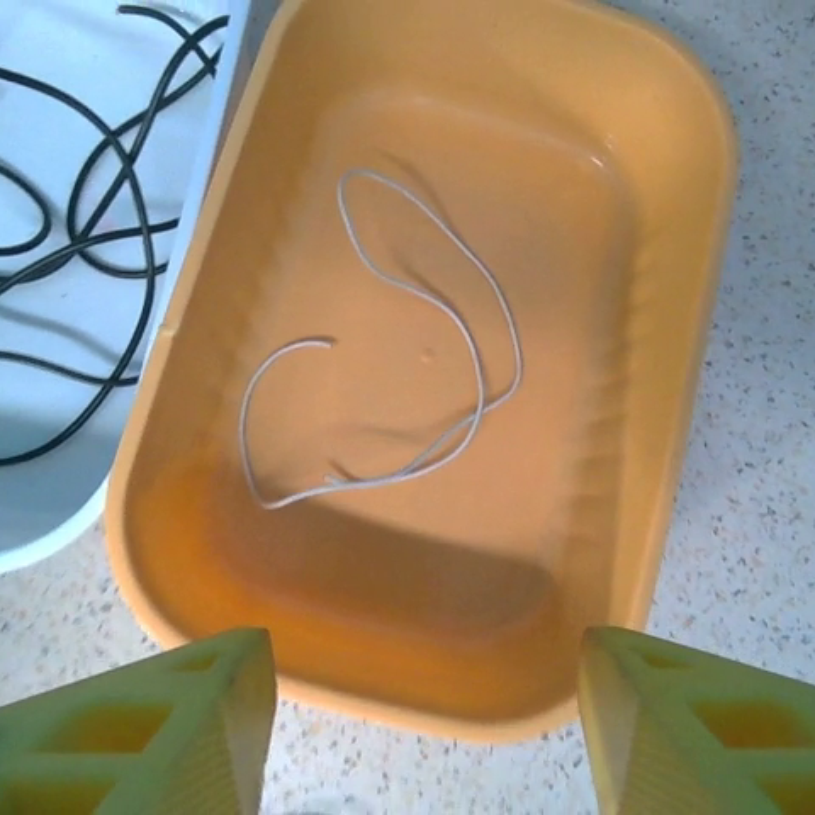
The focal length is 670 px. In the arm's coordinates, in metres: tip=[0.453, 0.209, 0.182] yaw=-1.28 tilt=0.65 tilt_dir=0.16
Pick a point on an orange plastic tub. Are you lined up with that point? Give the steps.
Orange plastic tub: at (427, 603)
Going straight down, the gripper lands at: (382, 584)
Offset right in the picture ≈ 0.017 m
Offset up in the picture ≈ -0.007 m
Picture right, in the arm's axes = (cos(yaw), sin(yaw)) = (cos(-1.28), sin(-1.28)) = (0.287, -0.958)
Picture up, in the arm's axes = (-sin(yaw), cos(yaw)) = (0.958, 0.287)
Move = offset right × picture right + offset up × picture up = 0.017 × (0.287, -0.958) + (-0.007) × (0.958, 0.287) = (-0.002, -0.018) m
New position = tip + move = (0.453, 0.209) + (-0.002, -0.018) = (0.451, 0.191) m
Distance to move = √((-0.002)² + (-0.018)²) = 0.018 m
Lined up (within 0.02 m)? 0.018 < 0.02, so yes
